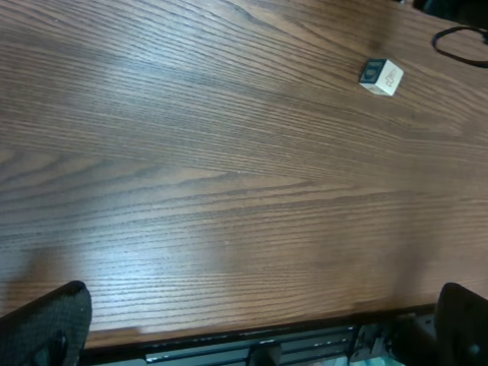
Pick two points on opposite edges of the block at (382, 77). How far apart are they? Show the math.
Actual size ≈ 4.1 cm
Edge pixels: (365, 68), (398, 85)
Apparent size = sqrt((398 - 365)^2 + (85 - 68)^2) = 37 px
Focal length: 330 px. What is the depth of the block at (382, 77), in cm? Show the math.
Depth = focal length * actual size / apparent size = 330 * 4.1 / 37 = 36.6 cm
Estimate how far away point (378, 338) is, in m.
0.521
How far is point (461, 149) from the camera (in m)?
0.496
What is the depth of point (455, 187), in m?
0.518
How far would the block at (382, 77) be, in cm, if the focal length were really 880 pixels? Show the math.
Depth = focal length * actual size / apparent size = 880 * 4.1 / 37 = 97.5 cm
